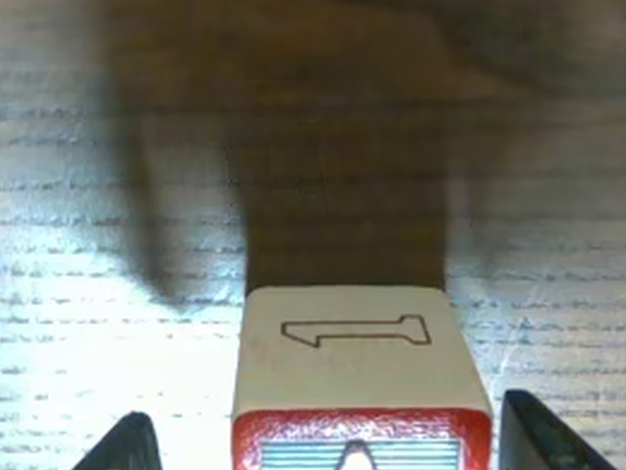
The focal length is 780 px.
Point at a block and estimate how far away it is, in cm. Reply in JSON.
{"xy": [360, 416], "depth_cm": 8.4}
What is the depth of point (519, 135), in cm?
10.7
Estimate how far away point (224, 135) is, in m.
0.107
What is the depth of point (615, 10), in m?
0.102
